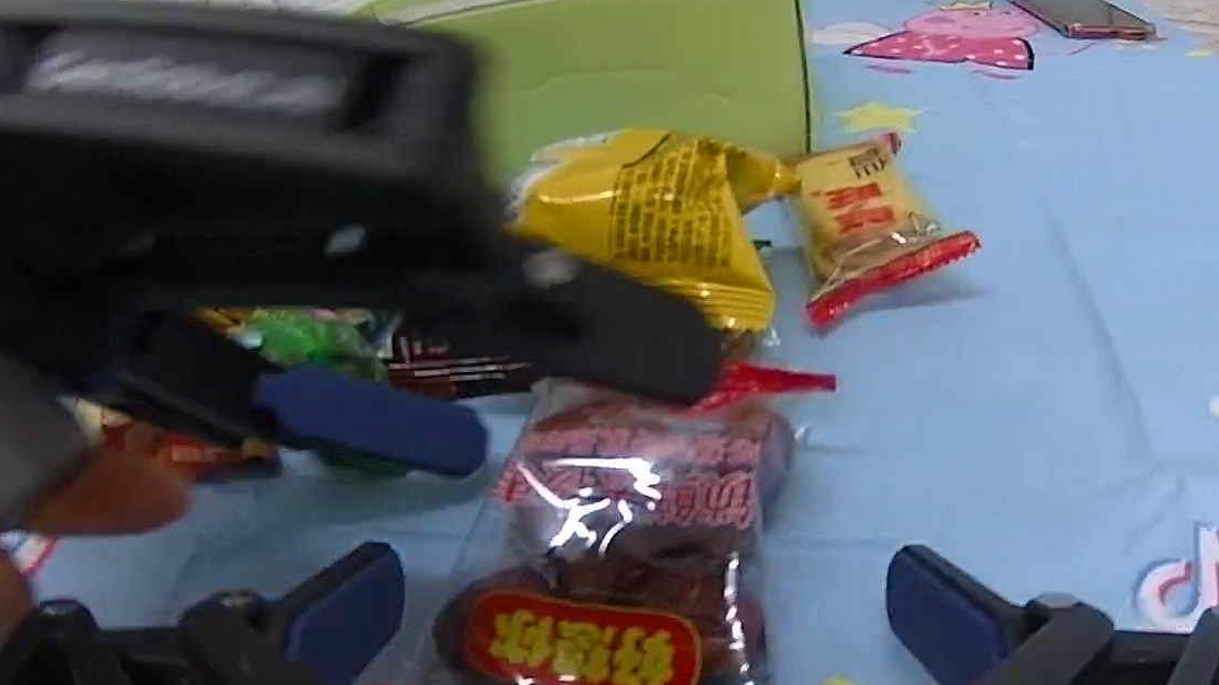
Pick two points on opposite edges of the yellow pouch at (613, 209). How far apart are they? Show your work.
Actual size ≈ 6.2 cm
Edge pixels: (515, 184), (754, 247)
Apparent size = √((754 − 515)² + (247 − 184)²) = 247 px
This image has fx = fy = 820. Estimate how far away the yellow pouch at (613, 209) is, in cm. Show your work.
Distance = focal length × actual size / apparent size = 820 × 6.2 / 247 = 20.6 cm
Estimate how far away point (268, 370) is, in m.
0.164
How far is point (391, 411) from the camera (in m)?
0.183
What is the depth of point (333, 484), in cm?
22.4
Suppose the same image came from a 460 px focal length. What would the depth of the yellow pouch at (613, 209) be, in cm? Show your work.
Distance = focal length × actual size / apparent size = 460 × 6.2 / 247 = 11.5 cm
